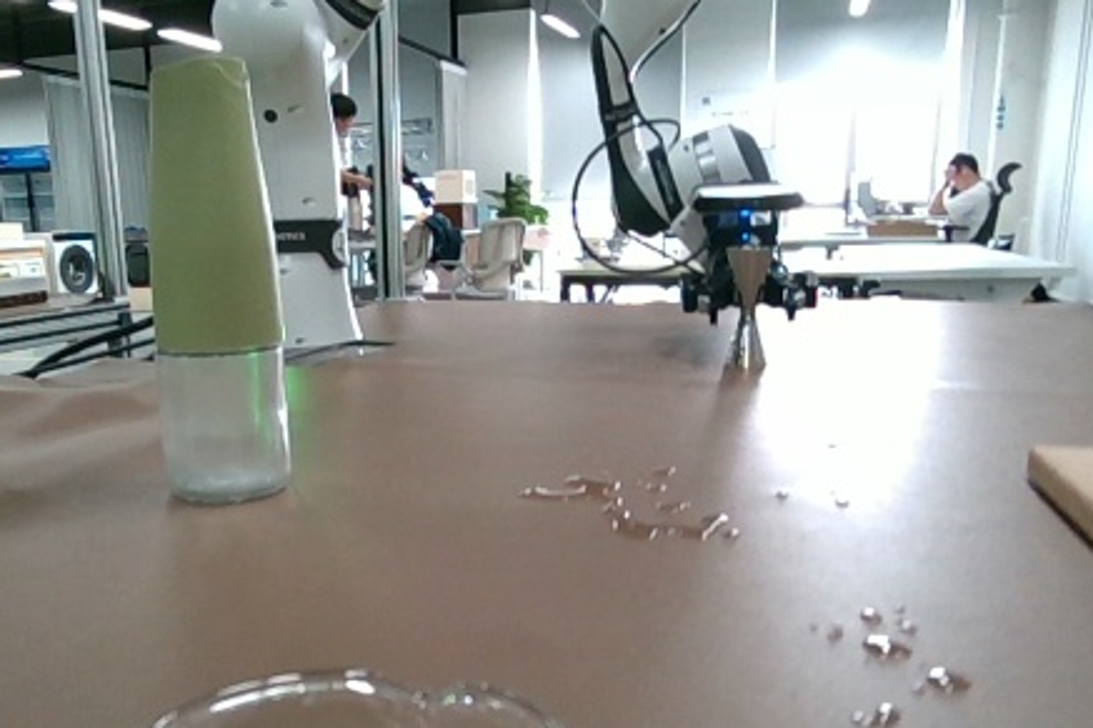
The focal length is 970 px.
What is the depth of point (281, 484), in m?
0.557
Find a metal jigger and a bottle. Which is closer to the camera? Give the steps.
Metal jigger: pixel (751, 258), depth ≈ 95.9 cm
Bottle: pixel (211, 238), depth ≈ 50.9 cm
Comparison: 50.9 < 95.9
Closer: bottle
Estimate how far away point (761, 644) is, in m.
0.349
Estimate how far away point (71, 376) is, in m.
0.933
